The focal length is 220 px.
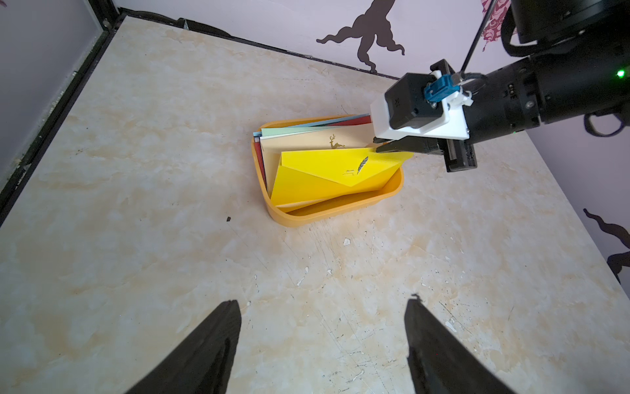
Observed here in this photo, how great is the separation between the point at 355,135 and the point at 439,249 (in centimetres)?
25.5

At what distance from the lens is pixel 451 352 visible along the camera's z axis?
0.066 meters

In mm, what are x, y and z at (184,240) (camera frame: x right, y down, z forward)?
(-183, 68, 304)

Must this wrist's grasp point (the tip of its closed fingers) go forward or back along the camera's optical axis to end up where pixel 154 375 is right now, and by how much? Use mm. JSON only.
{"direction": "back", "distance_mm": 36}

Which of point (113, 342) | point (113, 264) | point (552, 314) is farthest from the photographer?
point (552, 314)

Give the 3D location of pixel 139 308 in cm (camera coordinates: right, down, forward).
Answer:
(-21.1, 13.3, 26.1)

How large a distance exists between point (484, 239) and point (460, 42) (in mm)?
512

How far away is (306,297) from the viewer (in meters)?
0.314

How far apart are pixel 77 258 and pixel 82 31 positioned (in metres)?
0.439

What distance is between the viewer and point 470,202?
0.488m

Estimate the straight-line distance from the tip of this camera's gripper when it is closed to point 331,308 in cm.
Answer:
24.8

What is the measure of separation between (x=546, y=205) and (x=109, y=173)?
0.908m

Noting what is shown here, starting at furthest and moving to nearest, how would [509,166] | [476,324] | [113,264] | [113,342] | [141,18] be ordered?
[509,166] → [141,18] → [476,324] → [113,264] → [113,342]

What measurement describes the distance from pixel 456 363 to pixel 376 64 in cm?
70.2

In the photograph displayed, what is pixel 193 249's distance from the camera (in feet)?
0.993

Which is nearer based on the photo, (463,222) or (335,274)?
(335,274)

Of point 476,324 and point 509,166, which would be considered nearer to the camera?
point 476,324

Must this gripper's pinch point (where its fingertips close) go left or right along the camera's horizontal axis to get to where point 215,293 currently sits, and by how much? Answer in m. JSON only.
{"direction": "left", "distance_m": 0.133}

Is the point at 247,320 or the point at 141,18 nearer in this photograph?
the point at 247,320

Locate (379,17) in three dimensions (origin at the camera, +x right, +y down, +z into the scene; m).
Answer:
(0.154, -0.399, 0.548)

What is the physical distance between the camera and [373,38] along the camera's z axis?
1.919ft

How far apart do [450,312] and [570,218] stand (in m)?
0.477

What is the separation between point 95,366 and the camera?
0.231 meters

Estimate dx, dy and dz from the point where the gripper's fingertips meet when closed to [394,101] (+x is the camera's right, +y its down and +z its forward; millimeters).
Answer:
(67, -121, 97)

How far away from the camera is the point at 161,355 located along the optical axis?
0.248 meters

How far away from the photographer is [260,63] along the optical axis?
19.76 inches

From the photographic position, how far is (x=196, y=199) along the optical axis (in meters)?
0.332
